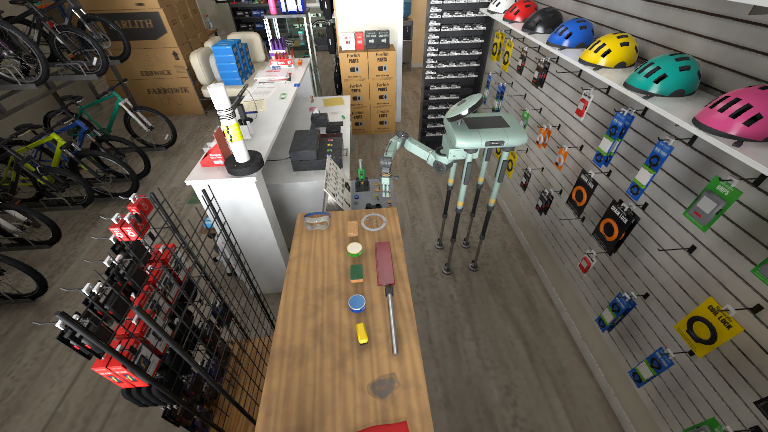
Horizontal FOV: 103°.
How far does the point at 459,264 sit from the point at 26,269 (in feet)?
11.14

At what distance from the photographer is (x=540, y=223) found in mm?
2603

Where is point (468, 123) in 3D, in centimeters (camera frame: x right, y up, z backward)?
(54.0, 59.1, -196.8)

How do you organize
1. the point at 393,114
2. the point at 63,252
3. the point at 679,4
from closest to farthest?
the point at 679,4, the point at 63,252, the point at 393,114

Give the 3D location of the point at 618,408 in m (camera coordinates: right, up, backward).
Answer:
(1.437, -1.179, -1.886)

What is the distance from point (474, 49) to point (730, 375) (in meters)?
3.42

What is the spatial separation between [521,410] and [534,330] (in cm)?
59.5

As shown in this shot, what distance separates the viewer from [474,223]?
10.501 feet

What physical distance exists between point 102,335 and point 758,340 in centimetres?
241.9

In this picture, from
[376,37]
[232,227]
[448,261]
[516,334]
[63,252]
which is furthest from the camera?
[376,37]

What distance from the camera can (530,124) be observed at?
8.727 feet

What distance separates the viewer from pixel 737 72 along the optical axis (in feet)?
3.88

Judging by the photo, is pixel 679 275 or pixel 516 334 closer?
pixel 679 275

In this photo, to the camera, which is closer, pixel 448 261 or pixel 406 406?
pixel 406 406

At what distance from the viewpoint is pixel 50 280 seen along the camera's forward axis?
275.1cm

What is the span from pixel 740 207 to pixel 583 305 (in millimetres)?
1142

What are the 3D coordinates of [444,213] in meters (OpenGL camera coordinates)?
(0.524, 0.022, -2.669)

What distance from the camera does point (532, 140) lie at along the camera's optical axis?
8.699 feet

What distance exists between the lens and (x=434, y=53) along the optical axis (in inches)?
138.09

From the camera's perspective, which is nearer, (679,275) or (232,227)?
(679,275)

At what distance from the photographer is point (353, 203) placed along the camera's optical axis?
2.26m

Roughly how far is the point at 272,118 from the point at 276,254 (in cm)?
105.4

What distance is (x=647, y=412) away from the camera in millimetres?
1692
